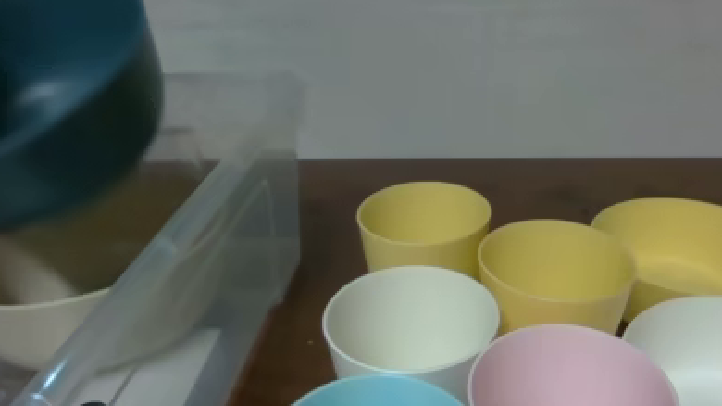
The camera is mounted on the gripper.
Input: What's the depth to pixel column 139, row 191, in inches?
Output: 17.7 in.
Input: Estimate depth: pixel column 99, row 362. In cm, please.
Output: 18.1 cm.
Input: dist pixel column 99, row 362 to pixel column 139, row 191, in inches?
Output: 11.2 in.
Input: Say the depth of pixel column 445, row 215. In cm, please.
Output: 37.0 cm.
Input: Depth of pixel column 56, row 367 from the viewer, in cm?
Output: 17.0 cm.
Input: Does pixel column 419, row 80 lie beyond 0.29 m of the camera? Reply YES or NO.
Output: YES.
